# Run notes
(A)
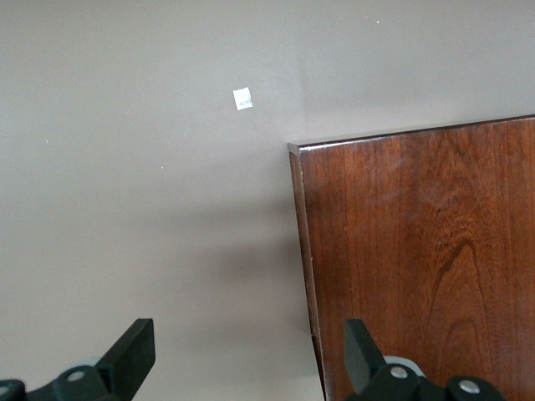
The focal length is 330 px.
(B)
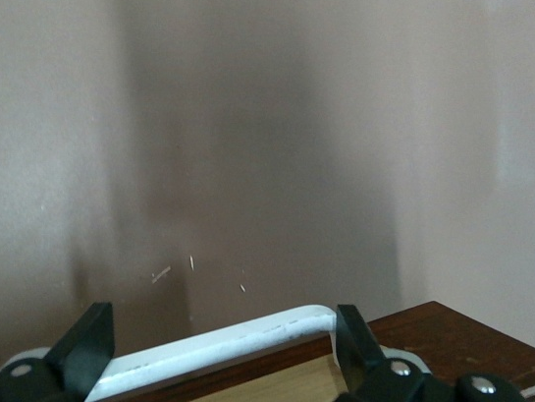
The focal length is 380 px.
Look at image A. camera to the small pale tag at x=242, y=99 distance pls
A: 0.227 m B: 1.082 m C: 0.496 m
C: 0.496 m
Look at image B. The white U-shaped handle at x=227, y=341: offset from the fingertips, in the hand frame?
0.002 m to the right, 0.002 m down and 0.018 m back.
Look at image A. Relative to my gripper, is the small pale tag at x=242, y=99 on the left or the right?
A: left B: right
A: left
